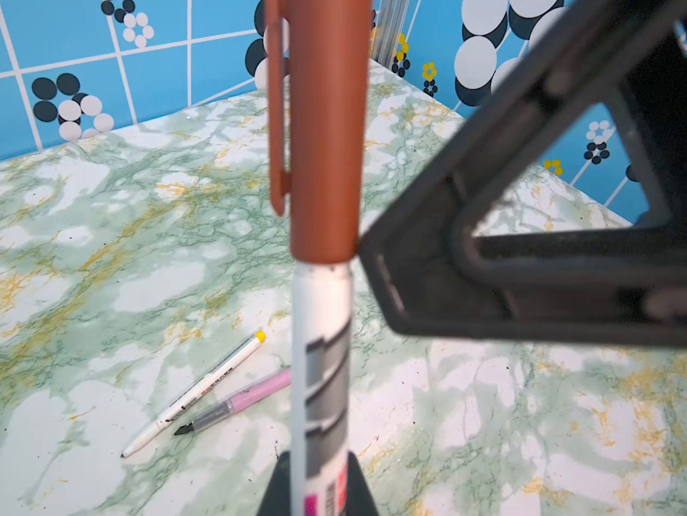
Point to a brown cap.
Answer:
[326, 109]

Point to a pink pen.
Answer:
[244, 402]

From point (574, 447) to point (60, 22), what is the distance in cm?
64.3

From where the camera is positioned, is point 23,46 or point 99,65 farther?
point 99,65

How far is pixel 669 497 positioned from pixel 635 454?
1.23 inches

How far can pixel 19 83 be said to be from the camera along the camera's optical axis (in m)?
0.384

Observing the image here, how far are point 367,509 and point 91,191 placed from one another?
433 mm

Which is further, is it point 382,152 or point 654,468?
point 382,152

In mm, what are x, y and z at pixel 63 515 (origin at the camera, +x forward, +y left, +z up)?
(215, 178, -153)

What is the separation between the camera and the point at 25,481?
0.723ft

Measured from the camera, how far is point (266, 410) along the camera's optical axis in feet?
0.930

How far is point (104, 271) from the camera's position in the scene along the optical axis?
0.326 meters

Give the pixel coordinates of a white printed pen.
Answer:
(321, 364)

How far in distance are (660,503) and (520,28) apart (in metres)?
0.597

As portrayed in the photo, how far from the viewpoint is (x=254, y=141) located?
0.496 meters

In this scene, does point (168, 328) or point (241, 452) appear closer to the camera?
point (241, 452)

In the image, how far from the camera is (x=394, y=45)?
0.770 m

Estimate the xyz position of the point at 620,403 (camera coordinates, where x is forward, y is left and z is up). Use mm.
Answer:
(356, -248, -124)

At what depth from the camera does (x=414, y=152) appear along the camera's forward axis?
1.811ft

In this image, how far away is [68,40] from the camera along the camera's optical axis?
1.307 ft
